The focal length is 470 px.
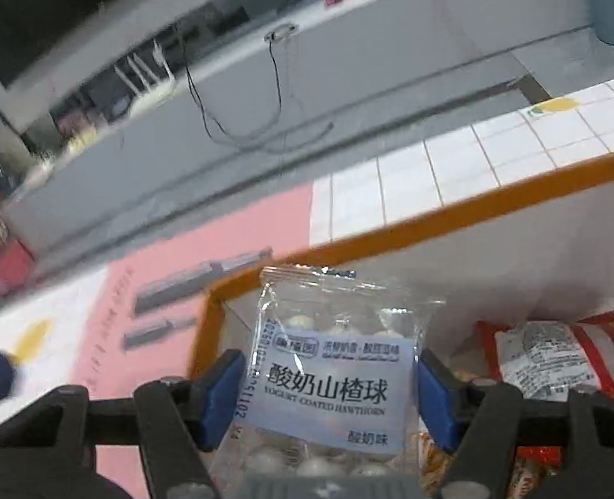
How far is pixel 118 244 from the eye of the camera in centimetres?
157.2

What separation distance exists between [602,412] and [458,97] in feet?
4.11

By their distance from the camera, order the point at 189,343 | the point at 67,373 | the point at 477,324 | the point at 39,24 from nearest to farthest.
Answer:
the point at 477,324, the point at 189,343, the point at 67,373, the point at 39,24

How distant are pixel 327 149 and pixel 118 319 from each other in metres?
0.95

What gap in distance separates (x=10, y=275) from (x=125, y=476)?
1.92 m

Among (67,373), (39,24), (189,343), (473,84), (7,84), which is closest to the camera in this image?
(189,343)

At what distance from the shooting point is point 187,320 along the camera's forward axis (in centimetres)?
41.5

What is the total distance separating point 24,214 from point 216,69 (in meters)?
1.08

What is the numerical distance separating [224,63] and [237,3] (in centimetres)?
27.5

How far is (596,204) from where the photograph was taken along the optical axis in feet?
0.60

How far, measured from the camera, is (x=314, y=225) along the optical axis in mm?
424

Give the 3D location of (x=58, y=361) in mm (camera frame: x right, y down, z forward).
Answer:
(-288, 128, 478)

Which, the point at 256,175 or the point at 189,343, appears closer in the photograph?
the point at 189,343

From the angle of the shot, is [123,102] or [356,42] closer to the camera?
[356,42]

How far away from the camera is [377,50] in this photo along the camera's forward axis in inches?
50.03

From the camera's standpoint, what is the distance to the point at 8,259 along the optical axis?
1.80 metres

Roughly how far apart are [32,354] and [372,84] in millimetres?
1173

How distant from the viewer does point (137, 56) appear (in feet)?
4.96

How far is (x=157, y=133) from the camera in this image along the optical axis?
147.9 centimetres

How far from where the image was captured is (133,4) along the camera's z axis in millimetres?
1400

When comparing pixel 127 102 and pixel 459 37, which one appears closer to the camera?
pixel 459 37

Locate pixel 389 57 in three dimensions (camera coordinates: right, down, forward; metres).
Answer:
(0.236, -0.562, 1.284)

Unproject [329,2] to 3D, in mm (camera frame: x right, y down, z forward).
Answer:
(64, -775, 1333)
